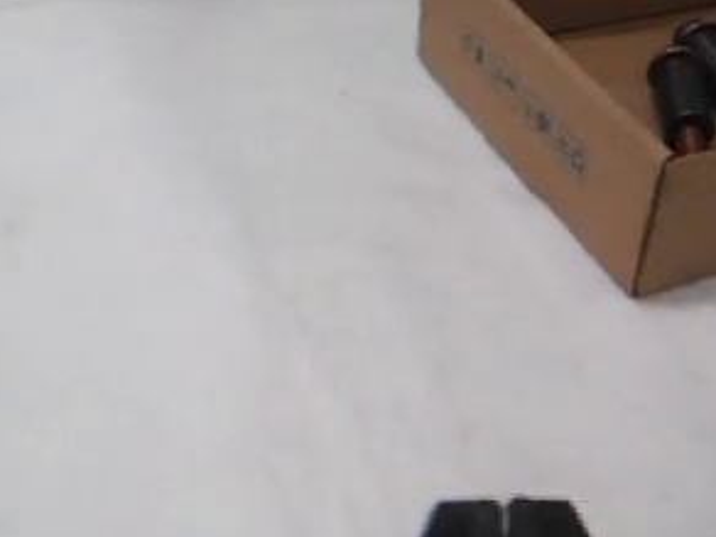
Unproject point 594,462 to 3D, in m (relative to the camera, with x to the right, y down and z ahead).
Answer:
(0.057, 0.047, 0.289)

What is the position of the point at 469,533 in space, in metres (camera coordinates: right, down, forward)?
(0.010, 0.023, 0.106)

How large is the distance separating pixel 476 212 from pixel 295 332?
0.08 meters

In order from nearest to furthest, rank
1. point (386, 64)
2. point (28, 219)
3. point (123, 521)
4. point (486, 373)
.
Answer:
point (123, 521), point (486, 373), point (28, 219), point (386, 64)

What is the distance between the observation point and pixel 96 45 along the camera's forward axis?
431 millimetres

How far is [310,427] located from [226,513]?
3.1 cm

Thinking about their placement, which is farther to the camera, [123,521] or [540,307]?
[540,307]

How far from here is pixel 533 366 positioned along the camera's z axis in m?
0.32

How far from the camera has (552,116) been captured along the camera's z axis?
351mm

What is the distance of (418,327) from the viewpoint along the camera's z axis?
12.80 inches

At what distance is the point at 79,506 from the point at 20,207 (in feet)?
0.37

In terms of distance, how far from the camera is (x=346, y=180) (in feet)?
1.23

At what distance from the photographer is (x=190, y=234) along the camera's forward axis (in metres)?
0.35

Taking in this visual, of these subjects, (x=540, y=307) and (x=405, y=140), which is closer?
(x=540, y=307)

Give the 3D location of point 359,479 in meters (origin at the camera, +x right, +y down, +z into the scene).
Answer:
(0.000, 0.049, 0.284)

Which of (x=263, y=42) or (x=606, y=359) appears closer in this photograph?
(x=606, y=359)

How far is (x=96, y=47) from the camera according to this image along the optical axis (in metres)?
0.43

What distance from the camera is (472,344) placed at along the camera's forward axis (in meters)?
0.32

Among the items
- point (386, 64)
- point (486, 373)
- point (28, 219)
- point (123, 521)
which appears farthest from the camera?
point (386, 64)

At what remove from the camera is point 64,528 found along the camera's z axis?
272mm

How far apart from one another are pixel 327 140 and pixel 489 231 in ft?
0.22

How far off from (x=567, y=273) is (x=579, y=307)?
1.5cm
